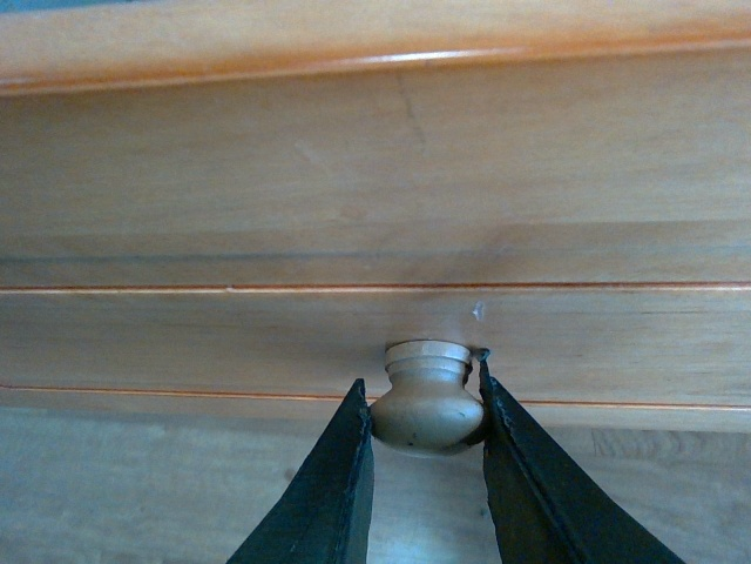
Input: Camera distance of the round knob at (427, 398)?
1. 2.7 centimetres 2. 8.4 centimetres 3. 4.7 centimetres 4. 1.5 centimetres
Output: 2
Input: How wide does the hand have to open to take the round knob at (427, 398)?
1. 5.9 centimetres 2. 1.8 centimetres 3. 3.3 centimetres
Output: 2
